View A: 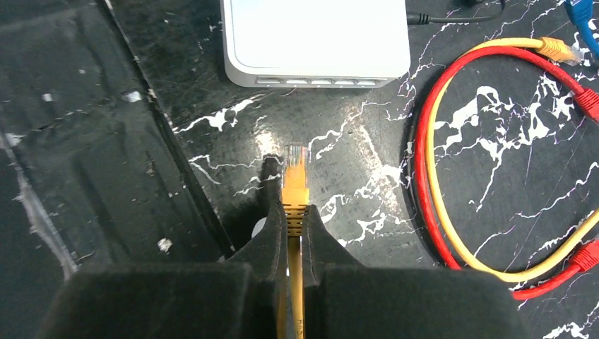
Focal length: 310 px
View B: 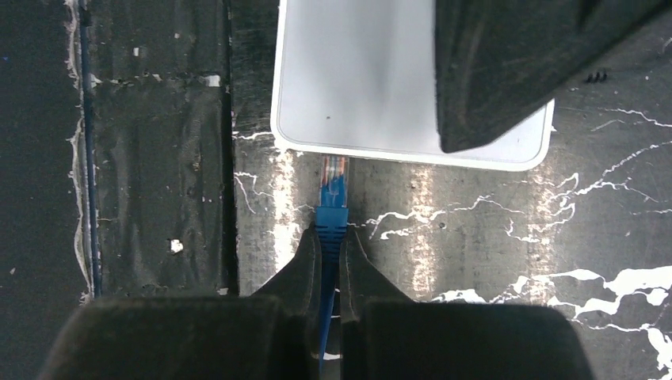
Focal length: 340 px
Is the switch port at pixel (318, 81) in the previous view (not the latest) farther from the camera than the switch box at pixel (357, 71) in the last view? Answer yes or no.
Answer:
yes
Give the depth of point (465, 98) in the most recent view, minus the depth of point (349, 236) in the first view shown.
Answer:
-0.117 m
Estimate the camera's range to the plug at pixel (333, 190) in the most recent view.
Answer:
0.136 m
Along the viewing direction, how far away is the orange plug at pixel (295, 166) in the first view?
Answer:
0.146 m
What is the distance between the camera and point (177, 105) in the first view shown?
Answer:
0.160 m
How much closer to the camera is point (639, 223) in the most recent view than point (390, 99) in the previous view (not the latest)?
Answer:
0.050 m
